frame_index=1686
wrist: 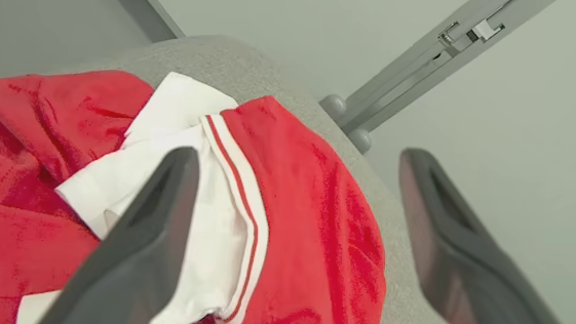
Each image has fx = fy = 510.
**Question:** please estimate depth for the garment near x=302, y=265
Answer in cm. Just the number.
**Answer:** 25.4

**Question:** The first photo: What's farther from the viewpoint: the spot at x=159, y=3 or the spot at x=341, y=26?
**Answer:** spot at x=159, y=3

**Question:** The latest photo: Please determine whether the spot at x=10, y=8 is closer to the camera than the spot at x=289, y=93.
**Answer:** Nope

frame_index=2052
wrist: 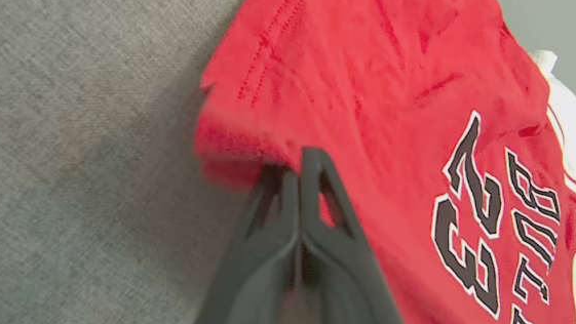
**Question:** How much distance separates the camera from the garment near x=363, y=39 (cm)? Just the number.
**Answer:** 22.0

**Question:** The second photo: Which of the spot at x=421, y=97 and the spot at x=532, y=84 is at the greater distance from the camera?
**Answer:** spot at x=532, y=84

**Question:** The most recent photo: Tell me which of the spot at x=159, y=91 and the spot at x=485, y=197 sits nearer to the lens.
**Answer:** spot at x=159, y=91

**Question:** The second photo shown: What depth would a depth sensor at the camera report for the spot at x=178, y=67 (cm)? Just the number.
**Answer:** 15.0

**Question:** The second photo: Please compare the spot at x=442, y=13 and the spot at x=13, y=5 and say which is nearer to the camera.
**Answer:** spot at x=13, y=5

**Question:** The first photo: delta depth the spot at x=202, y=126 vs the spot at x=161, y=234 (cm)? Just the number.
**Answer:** 20.2

